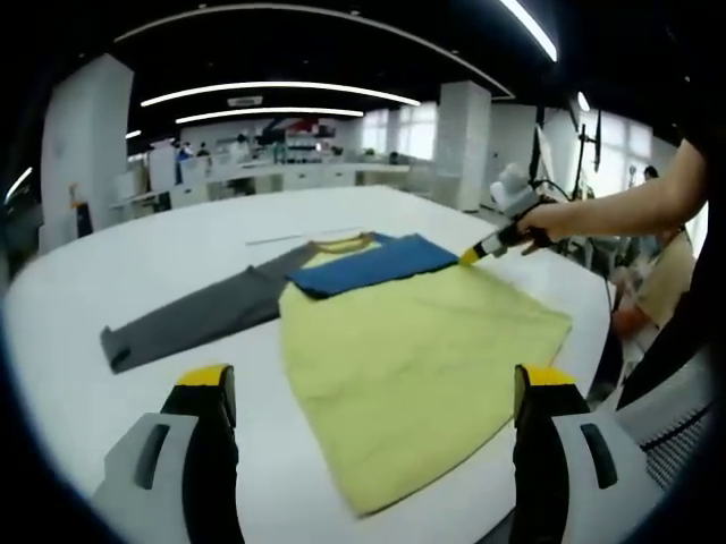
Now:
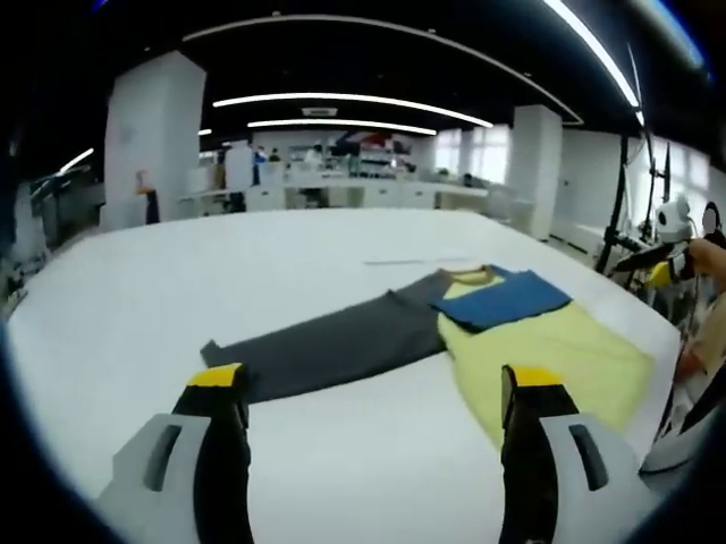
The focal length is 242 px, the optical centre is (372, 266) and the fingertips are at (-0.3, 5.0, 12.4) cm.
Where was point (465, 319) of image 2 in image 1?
[310, 286]
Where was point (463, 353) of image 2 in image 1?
[298, 318]
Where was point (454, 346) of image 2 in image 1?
[290, 311]
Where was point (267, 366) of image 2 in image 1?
[138, 341]
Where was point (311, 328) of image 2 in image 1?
[175, 305]
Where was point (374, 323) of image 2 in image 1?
[226, 296]
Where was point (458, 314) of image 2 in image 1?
[307, 282]
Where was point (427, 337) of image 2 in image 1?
[267, 305]
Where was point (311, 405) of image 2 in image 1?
[158, 369]
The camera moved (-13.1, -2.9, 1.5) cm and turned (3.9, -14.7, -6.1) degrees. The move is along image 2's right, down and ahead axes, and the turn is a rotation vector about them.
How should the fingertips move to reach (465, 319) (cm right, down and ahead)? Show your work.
Match in image 1: (310, 286)
Lens distortion: too large to triangulate
Depth ~ 31.5 cm
Right of the camera ~ 13.0 cm
Down from the camera ~ 7.3 cm
From the fingertips = (right, down, depth) - fingertips = (13.0, 7.3, 31.5) - (-0.3, 5.0, 12.4) = (13.3, 2.3, 19.1) cm
Between the fingers? no
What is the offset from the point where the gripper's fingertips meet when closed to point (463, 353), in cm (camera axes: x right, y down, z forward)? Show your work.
Match in image 1: (298, 318)
Lens distortion: too large to triangulate
Depth ~ 25.9 cm
Right of the camera ~ 10.7 cm
Down from the camera ~ 10.2 cm
From the fingertips = (right, down, depth) - fingertips = (10.7, 10.2, 25.9) - (-0.3, 5.0, 12.4) = (11.0, 5.2, 13.5) cm
Between the fingers? no
